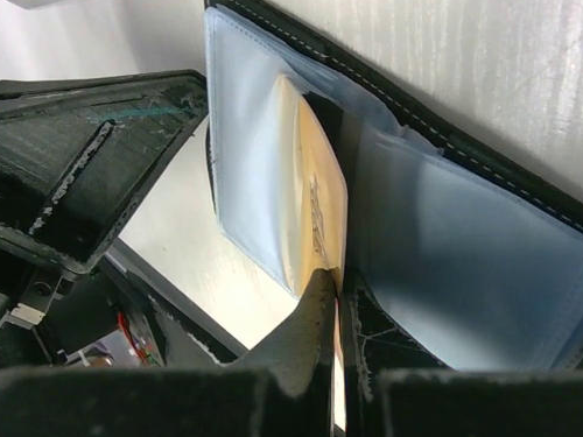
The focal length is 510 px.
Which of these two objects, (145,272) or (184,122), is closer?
(184,122)

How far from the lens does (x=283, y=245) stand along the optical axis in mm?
173

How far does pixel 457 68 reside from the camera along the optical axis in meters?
0.10

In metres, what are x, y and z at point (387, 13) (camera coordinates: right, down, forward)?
(0.021, -0.045, 0.109)

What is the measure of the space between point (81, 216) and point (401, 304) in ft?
0.40

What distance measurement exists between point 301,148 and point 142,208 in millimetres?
219

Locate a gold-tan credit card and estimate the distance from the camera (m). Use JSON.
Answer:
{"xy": [317, 202], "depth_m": 0.140}

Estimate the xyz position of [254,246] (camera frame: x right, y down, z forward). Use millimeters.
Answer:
(-13, 11, 192)

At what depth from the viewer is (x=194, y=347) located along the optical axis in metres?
0.37

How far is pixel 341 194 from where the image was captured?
0.423ft

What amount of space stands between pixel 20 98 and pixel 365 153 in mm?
122

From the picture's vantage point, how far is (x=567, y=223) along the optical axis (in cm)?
9.2

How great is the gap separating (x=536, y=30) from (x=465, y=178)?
0.111ft

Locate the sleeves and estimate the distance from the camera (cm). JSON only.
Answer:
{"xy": [459, 253], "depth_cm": 11.6}

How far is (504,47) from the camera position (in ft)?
0.29

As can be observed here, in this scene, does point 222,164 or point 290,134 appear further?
point 222,164

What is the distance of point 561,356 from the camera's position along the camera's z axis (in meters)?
0.10

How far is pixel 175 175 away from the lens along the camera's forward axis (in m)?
0.26

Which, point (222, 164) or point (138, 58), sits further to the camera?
point (138, 58)
